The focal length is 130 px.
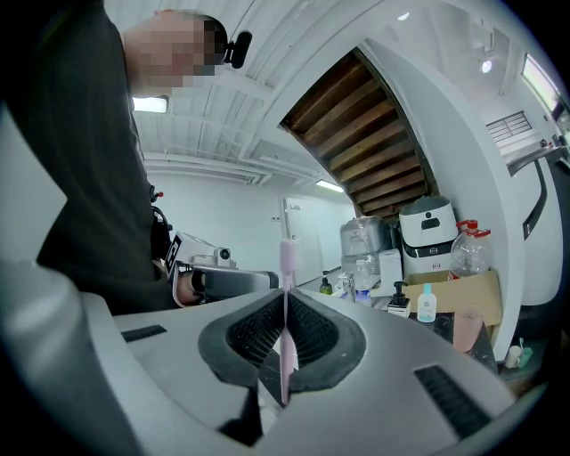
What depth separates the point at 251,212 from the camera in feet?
8.312

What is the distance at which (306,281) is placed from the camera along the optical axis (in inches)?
113.24

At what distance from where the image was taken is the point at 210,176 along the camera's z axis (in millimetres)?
2175

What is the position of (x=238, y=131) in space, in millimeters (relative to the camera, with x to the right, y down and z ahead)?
(-678, -1290, 1591)

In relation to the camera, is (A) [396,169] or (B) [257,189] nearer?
(A) [396,169]

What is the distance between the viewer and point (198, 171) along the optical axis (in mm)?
2034

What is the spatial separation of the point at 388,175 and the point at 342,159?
2.398 feet

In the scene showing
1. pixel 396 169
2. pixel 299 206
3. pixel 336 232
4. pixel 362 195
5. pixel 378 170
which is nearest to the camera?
pixel 396 169

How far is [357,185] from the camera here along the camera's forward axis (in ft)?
6.688

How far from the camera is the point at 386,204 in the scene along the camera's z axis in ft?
6.611

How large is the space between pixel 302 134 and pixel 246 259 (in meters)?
2.210

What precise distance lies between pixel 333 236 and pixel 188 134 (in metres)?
3.948

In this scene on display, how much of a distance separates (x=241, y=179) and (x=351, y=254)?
228.8 centimetres

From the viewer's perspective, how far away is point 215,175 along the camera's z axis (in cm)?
219.4

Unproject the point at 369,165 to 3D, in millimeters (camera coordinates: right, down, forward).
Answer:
(1166, -835, 1643)

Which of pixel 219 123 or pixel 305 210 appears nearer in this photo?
pixel 219 123

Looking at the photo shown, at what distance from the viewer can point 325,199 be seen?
386.5cm
